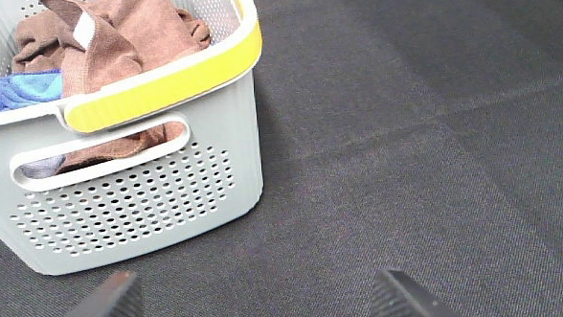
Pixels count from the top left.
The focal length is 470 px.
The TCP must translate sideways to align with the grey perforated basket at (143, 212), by 88 mm left.
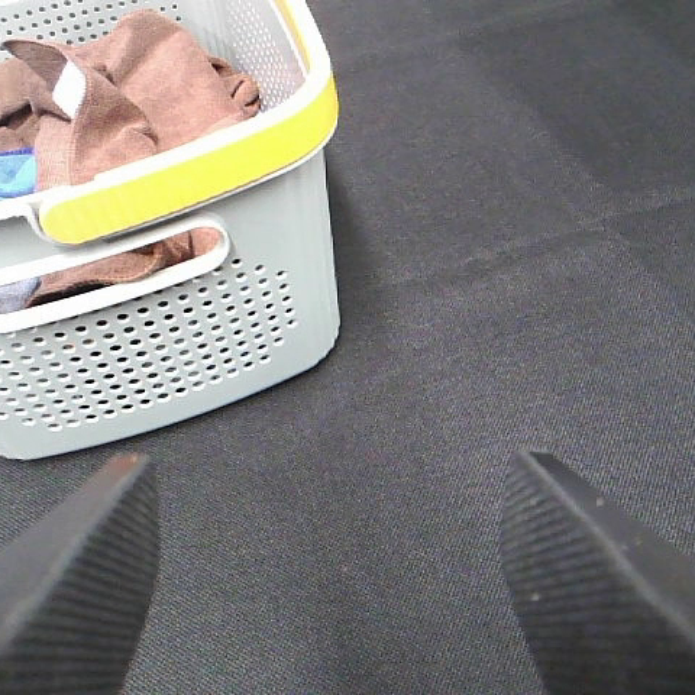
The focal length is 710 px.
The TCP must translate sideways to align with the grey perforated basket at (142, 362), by 95 mm left.
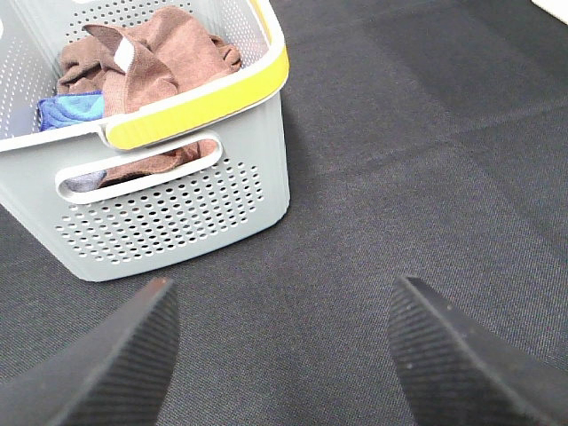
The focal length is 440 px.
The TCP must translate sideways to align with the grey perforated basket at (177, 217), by 87 mm left.
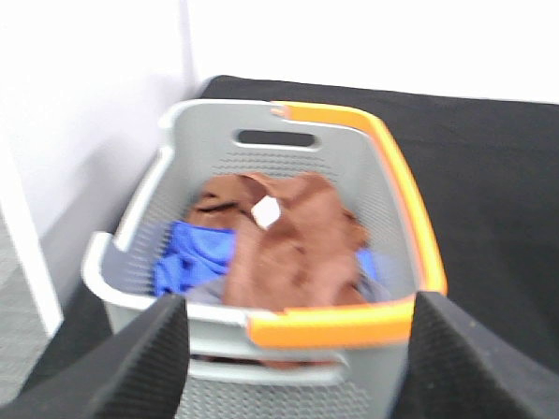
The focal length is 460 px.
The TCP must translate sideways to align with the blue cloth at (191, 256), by 112 mm left.
